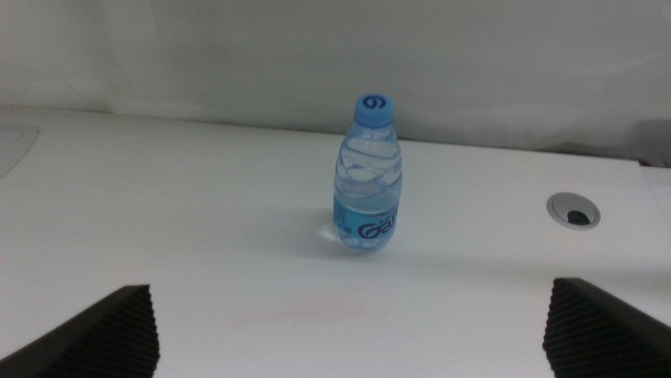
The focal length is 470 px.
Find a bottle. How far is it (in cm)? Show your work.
Pixel: (369, 177)
Opposite edges: (335, 169), (401, 175)
Apparent size = √((401 - 335)² + (175 - 169)²) = 66 px
Physical size ≈ 6.1 cm
Distance = focal length · physical size / apparent size = 470 · 6.1 / 66 = 43.4 cm
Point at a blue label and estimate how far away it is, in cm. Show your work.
Pixel: (362, 225)
Opposite edges: (333, 216), (395, 225)
Apparent size = √((395 - 333)² + (225 - 216)²) = 63 px
Physical size ≈ 6.2 cm
Distance = focal length · physical size / apparent size = 470 · 6.2 / 63 = 46.3 cm
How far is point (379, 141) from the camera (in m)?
0.408
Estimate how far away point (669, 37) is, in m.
0.531
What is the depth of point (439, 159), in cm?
59.0
